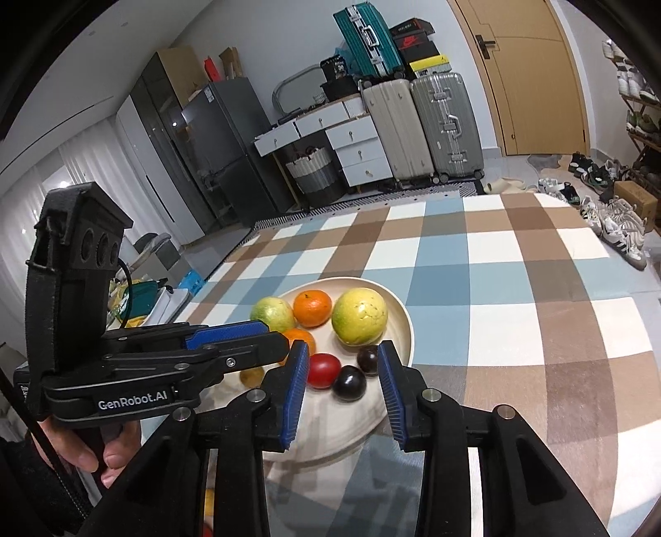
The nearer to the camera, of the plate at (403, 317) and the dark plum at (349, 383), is the dark plum.
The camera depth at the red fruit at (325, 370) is 19.8 centimetres.
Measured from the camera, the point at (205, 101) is 182.4 centimetres away.
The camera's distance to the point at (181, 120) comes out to 219.4 centimetres.
